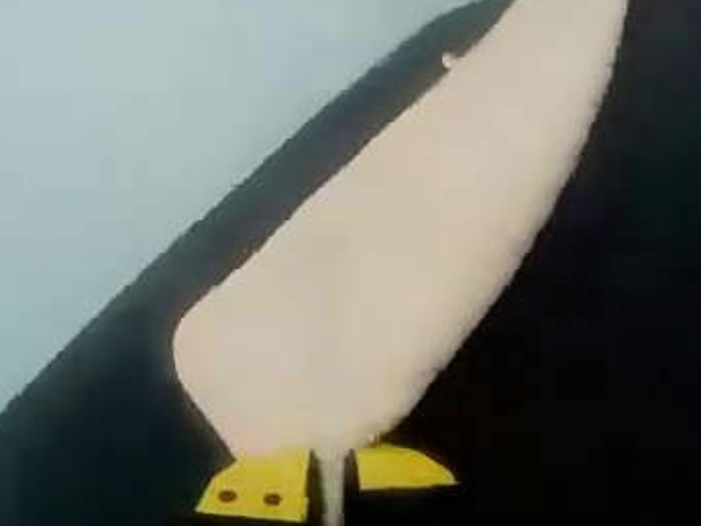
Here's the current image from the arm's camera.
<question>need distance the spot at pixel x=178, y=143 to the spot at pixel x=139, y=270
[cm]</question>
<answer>It's about 15.6 cm.</answer>
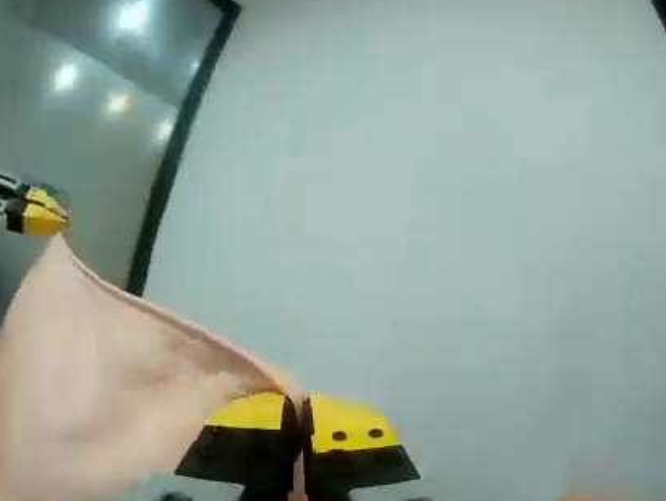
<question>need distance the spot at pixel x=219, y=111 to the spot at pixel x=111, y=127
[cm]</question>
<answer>It's about 37.5 cm.</answer>
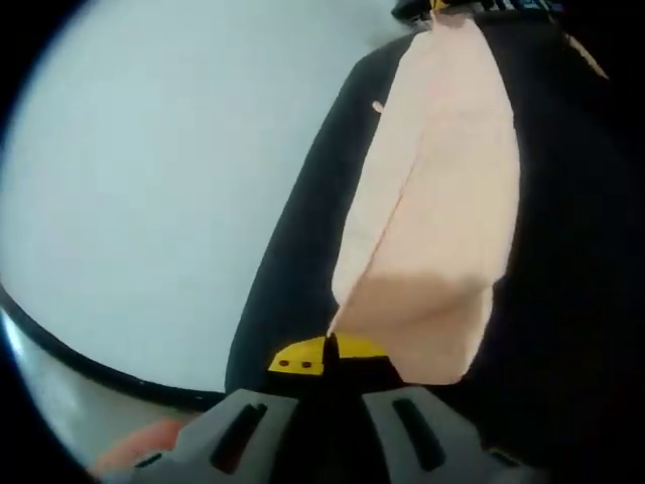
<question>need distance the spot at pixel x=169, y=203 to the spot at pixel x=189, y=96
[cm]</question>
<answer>It's about 25.4 cm.</answer>
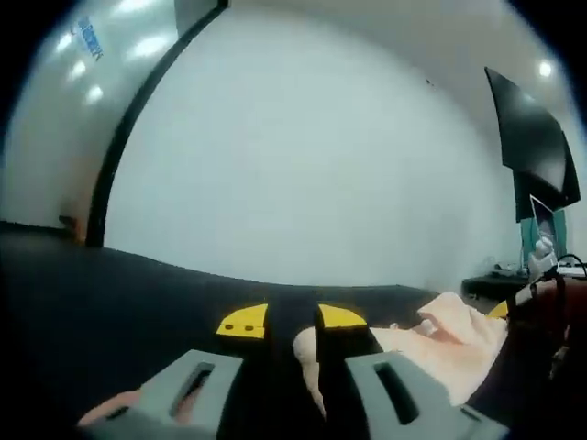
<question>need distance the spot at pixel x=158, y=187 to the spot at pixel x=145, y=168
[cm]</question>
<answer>It's about 9.4 cm.</answer>
